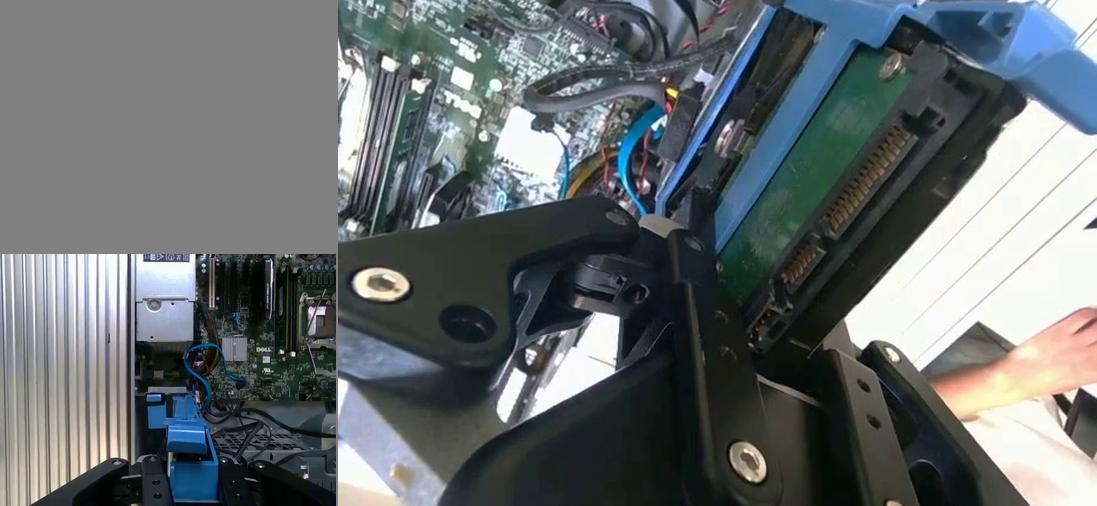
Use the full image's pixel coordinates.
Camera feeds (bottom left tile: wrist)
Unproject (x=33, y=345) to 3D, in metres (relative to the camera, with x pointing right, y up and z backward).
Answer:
(-0.255, 0.070, -0.390)

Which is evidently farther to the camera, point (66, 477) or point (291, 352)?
point (66, 477)

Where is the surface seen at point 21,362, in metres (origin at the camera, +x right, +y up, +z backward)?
(-0.279, 0.039, -0.392)

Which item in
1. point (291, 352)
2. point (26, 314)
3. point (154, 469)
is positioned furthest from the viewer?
point (26, 314)

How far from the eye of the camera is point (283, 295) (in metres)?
0.350

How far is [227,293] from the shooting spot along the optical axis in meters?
0.364

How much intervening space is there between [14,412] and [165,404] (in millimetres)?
333

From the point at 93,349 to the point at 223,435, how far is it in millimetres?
285

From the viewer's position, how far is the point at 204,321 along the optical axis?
30.8 centimetres

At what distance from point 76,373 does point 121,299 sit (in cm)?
16.4

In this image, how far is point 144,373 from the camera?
25.4 cm

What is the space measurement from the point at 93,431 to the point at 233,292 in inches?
14.28

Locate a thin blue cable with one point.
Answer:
(205, 384)

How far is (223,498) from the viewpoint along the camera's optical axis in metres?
0.090

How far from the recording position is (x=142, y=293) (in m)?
0.223

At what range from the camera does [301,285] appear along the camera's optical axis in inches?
14.25

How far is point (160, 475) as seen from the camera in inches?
3.95

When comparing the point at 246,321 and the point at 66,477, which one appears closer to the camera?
the point at 246,321
